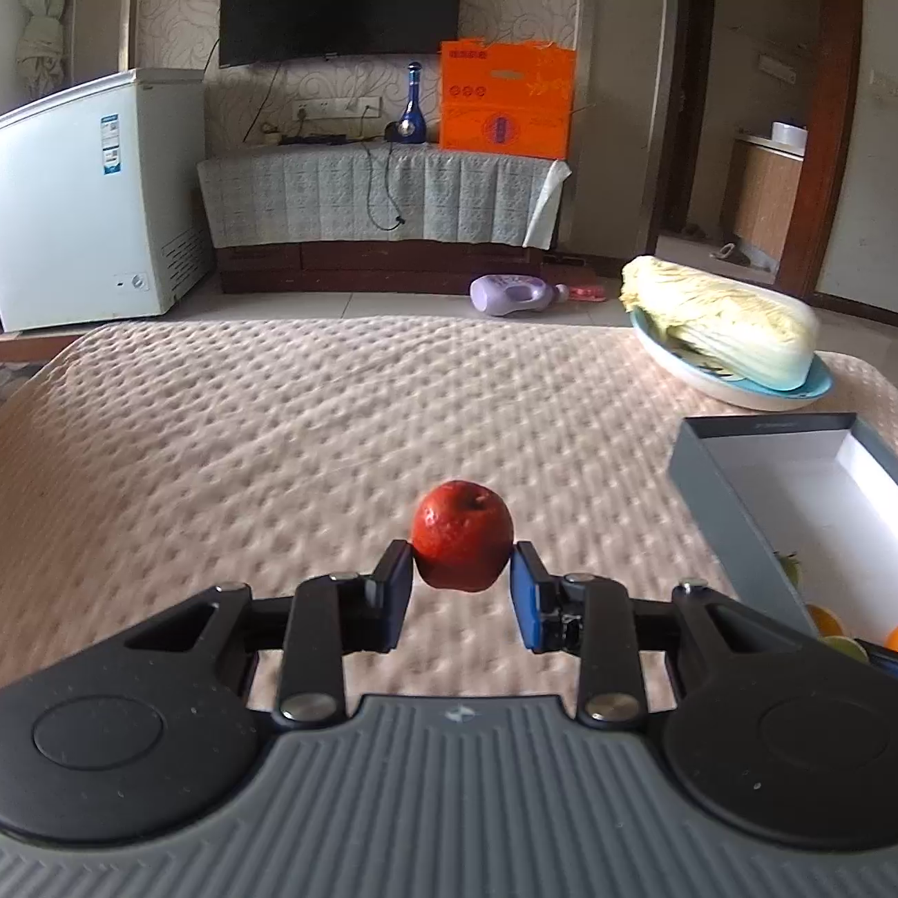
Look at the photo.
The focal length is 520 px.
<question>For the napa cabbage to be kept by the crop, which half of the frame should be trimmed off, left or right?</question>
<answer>left</answer>
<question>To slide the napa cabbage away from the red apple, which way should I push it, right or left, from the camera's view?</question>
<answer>right</answer>
